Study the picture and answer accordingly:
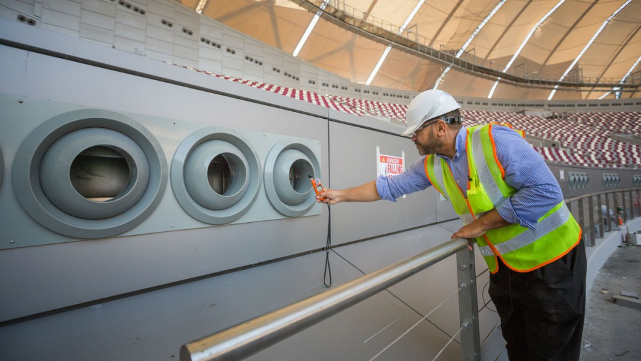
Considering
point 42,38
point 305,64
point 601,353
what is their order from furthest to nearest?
1. point 305,64
2. point 601,353
3. point 42,38

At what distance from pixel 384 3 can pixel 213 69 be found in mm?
11389

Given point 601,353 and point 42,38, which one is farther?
point 601,353

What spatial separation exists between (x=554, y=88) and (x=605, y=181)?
65.2ft

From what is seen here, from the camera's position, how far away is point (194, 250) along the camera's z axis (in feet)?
3.55

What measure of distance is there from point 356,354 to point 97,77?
1.47 m

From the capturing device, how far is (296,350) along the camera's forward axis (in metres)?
0.90

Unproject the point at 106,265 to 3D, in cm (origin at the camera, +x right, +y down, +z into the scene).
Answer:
(-79, 31, 88)

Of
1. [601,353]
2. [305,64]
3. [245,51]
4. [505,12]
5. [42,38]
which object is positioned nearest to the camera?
[42,38]

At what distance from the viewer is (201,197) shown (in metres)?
1.07

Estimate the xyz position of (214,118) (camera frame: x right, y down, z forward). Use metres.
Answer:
(-0.52, -0.30, 1.15)

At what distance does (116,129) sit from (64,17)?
776 cm

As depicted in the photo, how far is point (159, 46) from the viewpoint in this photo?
278 inches

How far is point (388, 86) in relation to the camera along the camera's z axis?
17.5 m

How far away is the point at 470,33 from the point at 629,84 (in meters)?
16.3

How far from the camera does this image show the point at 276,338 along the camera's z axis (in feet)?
1.28

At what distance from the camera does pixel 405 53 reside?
1562 centimetres

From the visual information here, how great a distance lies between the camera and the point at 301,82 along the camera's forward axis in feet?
37.1

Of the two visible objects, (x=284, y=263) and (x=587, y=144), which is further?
(x=587, y=144)

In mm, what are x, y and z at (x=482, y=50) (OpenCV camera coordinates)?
(12266, -9810, 17953)

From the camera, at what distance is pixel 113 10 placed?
621cm

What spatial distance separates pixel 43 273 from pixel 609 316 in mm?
3620

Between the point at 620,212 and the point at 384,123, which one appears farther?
the point at 620,212
